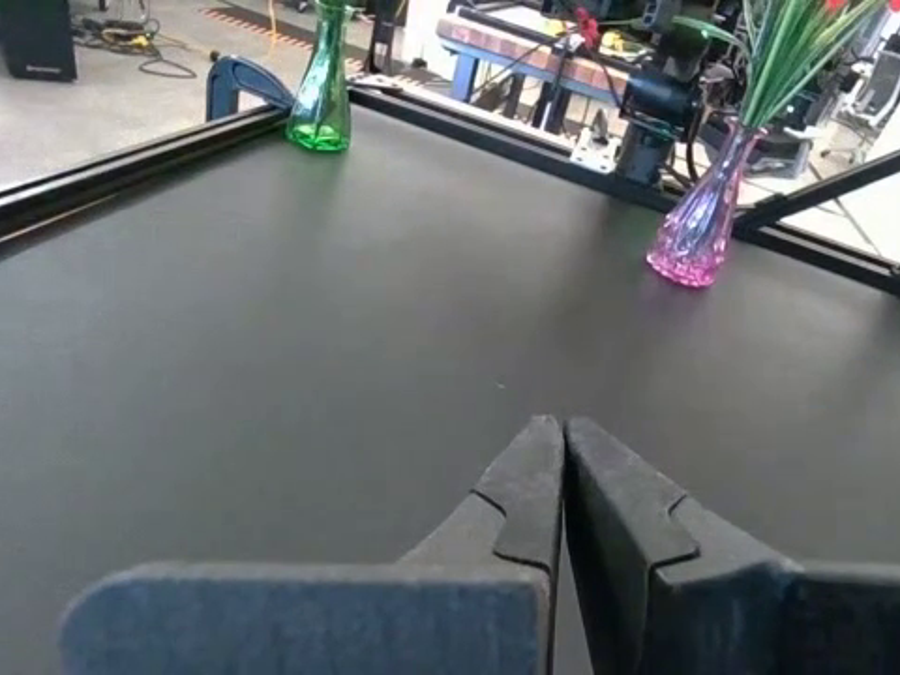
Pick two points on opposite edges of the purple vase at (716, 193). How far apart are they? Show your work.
Real size ≈ 14.3 cm
Opposite edges: (673, 281), (750, 127)
Size in the image = √((750 - 673)² + (281 - 127)²) = 172 px
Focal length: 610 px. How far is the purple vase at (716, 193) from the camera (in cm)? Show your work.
Depth = focal length × real size / size in the image = 610 × 14.3 / 172 = 50.7 cm
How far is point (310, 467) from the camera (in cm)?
27.9
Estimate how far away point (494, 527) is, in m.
0.066
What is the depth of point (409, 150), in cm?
65.5
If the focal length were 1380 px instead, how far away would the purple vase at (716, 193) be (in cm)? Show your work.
Depth = focal length × real size / size in the image = 1380 × 14.3 / 172 = 114.7 cm
